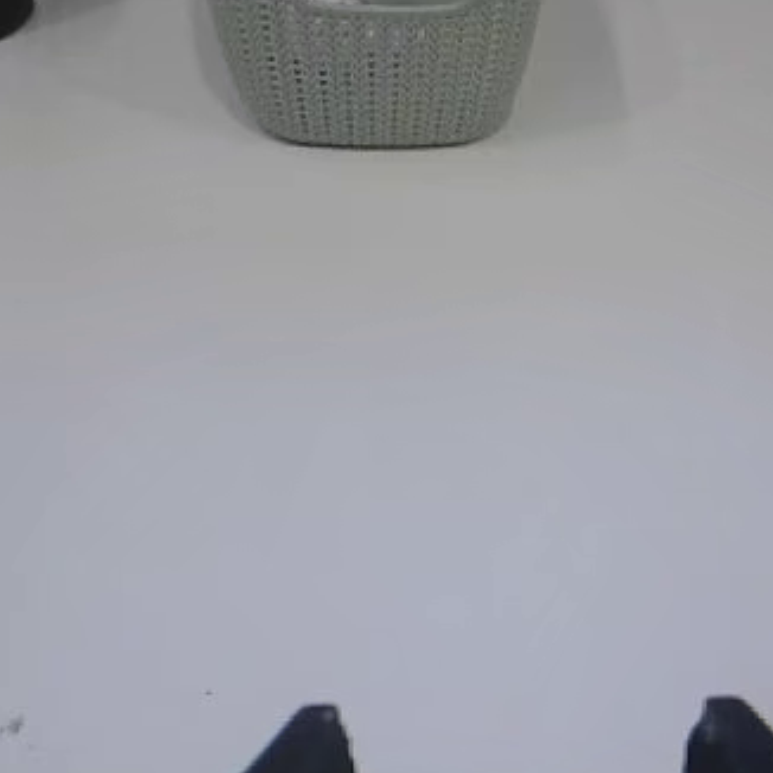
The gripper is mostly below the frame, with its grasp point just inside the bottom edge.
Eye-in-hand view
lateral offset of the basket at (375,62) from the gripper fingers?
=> Left: 5.1 cm.
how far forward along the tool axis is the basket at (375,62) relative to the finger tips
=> 43.1 cm.
